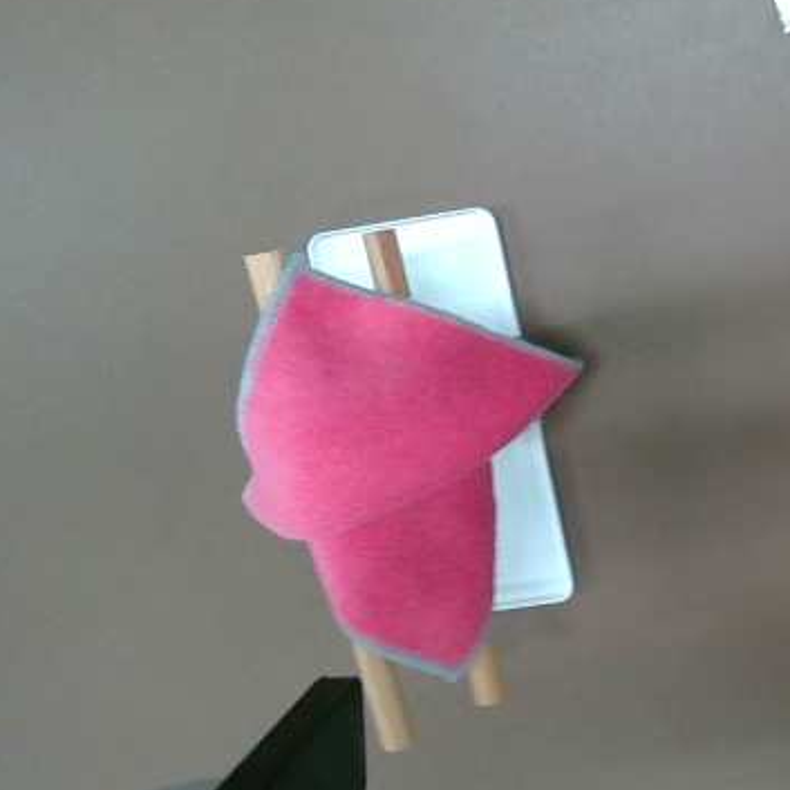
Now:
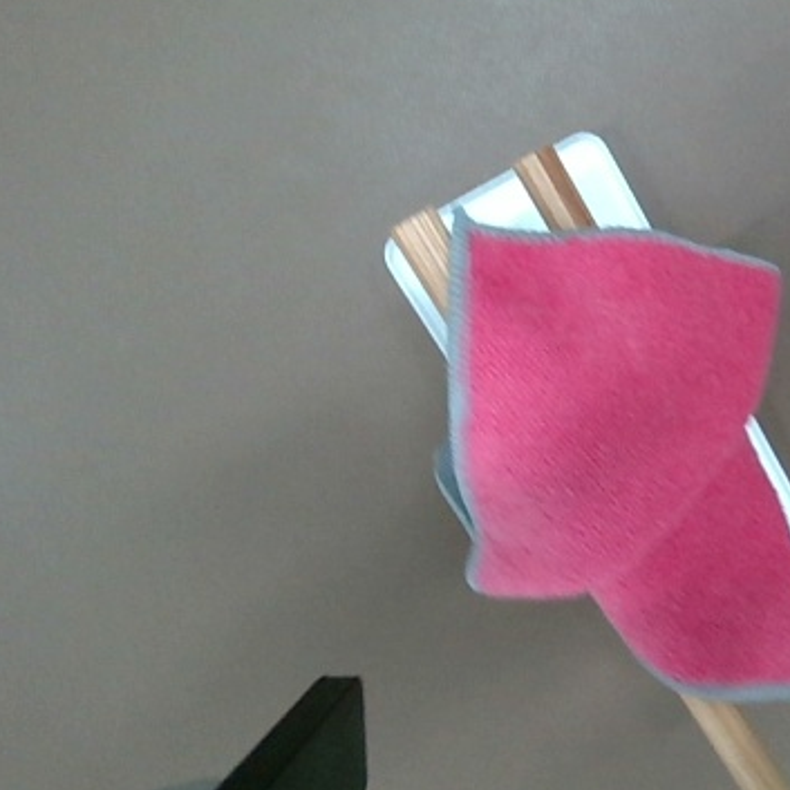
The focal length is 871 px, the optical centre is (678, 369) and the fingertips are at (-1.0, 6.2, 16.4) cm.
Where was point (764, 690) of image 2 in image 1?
[415, 660]
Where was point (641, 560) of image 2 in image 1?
[341, 536]
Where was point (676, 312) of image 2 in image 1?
[437, 375]
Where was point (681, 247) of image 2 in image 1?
[468, 329]
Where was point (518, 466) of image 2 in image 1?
[271, 440]
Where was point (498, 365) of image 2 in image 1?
[279, 369]
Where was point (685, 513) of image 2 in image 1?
[386, 516]
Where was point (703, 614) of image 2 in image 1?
[380, 589]
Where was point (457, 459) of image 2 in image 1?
[239, 420]
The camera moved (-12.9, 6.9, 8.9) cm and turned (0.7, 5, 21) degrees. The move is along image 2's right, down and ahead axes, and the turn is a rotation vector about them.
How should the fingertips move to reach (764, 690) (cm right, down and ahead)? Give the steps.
In image 1: (415, 660)
Lens distortion: small
With the camera's turn undone = (415, 660) rotated by (-0.7, -5, -21) degrees = (459, 770)
Disparity in x = 459 - 764 = -305 px
Pixels from centre = 459 - 678 = -219 px
Depth = (focal length * move right - pixels from centre * move ahead) / disparity = (871 * (-12.9) - (-219) * 8.9) / (-305) = (-11235.9 - (-1949.1)) / (-305) = -9286.8 / (-305) = 30.4 cm
Right of the camera = (x - centre x) * depth / focal length = (764 - 678) * 30.4 / 871 = 3.0 cm
Down from the camera = (y - centre y) * depth / focal length = (690 - 369) * 30.4 / 871 = 11.2 cm
Offset = (right, down, depth) - fingertips = (3.0, 11.2, 30.4) - (-1.0, 6.2, 16.4) = (4.0, 5.0, 14.0) cm
Would closing now pinch that exact spot? no
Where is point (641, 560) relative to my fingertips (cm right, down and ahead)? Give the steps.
In image 1: (341, 536)
Lens distortion: small
With the camera's turn undone = (341, 536) rotated by (-0.7, -5, -21) degrees = (340, 681)
Disparity in x = 340 - 641 = -301 px
Pixels from centre = 340 - 678 = -338 px
Depth = (focal length * move right - pixels from centre * move ahead) / disparity = (871 * (-12.9) - (-338) * 8.9) / (-301) = (-11235.9 - (-3008.2)) / (-301) = -8227.7 / (-301) = 27.3 cm
Right of the camera = (x - centre x) * depth / focal length = (641 - 678) * 27.3 / 871 = -1.2 cm
Down from the camera = (y - centre y) * depth / focal length = (560 - 369) * 27.3 / 871 = 6.0 cm
Offset = (right, down, depth) - fingertips = (-1.2, 6.0, 27.3) - (-1.0, 6.2, 16.4) = (-0.2, -0.2, 10.9) cm
Would closing now pinch that exact spot? no
